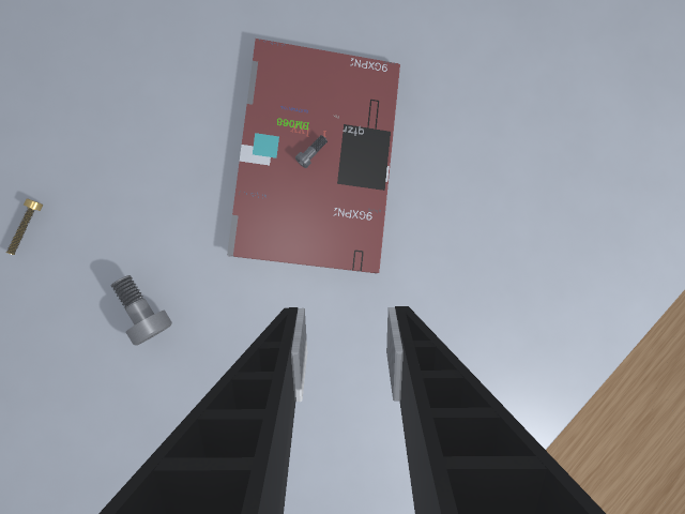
How much further away from here is the surface at 633,462 than the surface at 620,206, in millimeters? Digits only.

727

What's the camera depth reading for the bolt at 310,152, in millimeters? Digits only.

353

how far away is the book at 337,178 from the camera in this shot
[millimeters] Digits only.

365

Determine the distance from the bolt at 310,152 to the book at 337,178. [millimeters] Digits only.

30

I'm checking: the surface at 683,438 further than 600 mm from the camera?

Yes.

For the surface at 615,479 and the surface at 592,174, which is farther from the camera?

surface at 615,479

